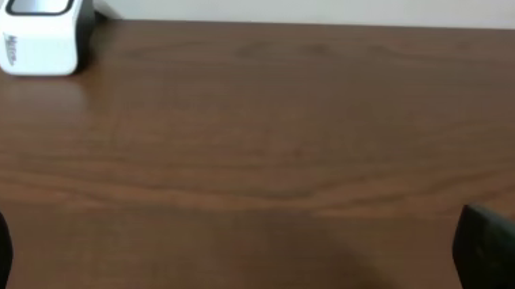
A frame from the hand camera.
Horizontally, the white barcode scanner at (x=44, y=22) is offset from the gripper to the left.
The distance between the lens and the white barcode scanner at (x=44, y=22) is 455 millimetres.
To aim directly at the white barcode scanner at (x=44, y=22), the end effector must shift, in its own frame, down.
